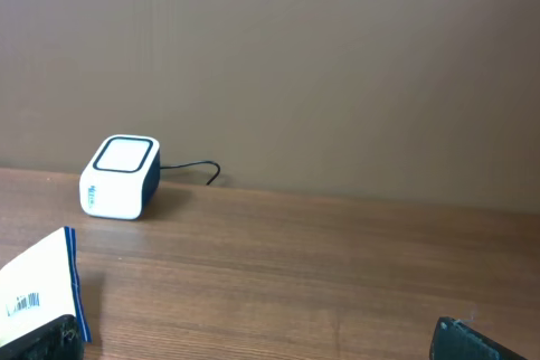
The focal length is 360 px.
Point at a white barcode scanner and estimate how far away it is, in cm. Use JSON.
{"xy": [122, 171], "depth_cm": 50.2}
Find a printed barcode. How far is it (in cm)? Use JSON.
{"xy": [26, 302], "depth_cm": 31.2}
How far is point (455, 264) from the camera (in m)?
0.460
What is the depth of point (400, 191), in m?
0.621
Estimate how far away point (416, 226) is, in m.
0.544
